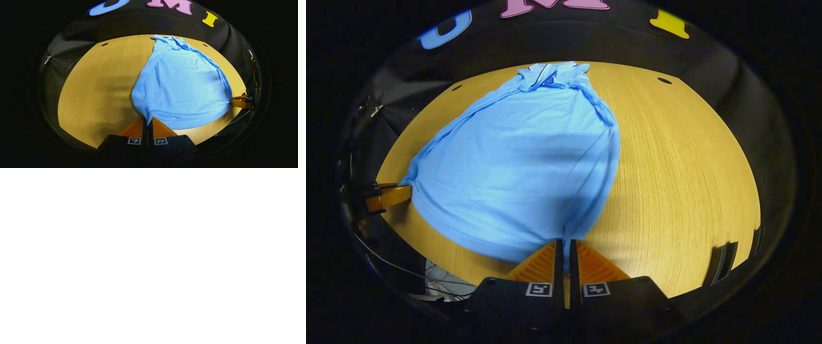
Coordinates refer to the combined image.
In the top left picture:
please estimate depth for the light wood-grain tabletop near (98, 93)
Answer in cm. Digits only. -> 17.6
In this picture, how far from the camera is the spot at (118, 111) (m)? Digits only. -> 0.150
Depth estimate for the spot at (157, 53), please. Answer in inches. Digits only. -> 10.3
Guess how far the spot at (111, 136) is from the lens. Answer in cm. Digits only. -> 6.3
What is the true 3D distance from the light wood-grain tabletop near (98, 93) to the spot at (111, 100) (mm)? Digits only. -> 54
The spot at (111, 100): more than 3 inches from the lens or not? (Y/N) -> Y.
